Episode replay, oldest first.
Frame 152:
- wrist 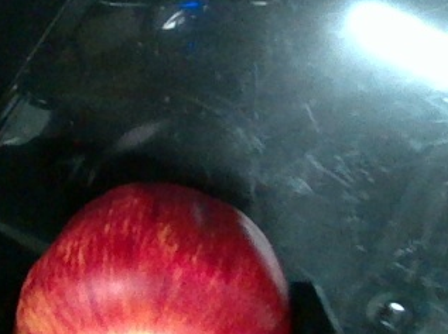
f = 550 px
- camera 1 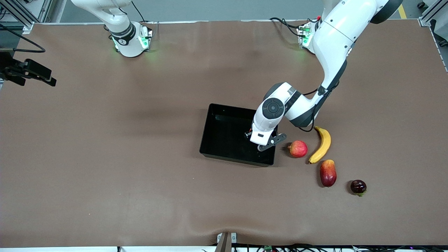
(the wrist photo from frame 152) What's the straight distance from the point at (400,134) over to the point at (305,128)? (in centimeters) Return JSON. {"answer_cm": 3.0}
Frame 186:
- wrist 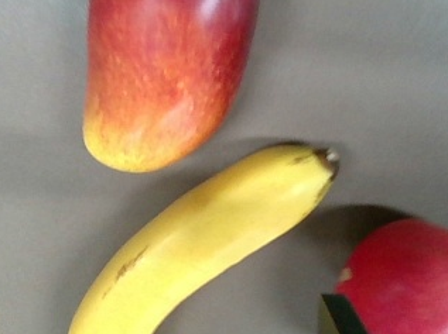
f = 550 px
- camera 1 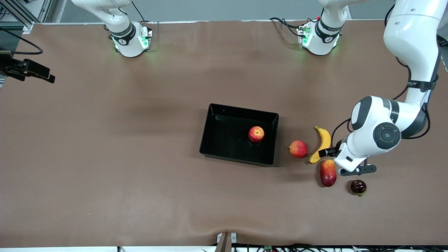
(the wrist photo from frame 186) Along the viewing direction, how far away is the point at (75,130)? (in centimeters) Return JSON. {"answer_cm": 26.4}
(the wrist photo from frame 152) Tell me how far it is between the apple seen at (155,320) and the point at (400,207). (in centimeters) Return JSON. {"answer_cm": 10.0}
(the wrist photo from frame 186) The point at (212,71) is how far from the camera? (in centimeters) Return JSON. {"answer_cm": 20.3}
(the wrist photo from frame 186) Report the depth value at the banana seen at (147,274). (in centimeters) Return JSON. {"answer_cm": 24.6}
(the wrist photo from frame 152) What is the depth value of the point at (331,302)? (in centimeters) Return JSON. {"answer_cm": 19.5}
